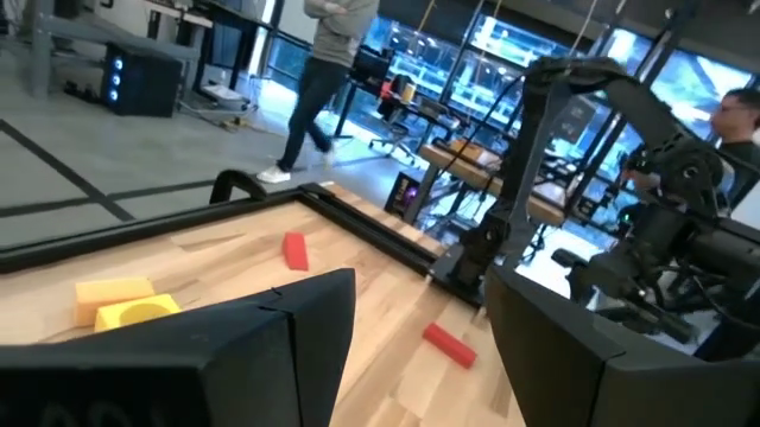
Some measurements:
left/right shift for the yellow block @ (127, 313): Left 9.8 inches.
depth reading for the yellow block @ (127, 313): 13.9 inches.
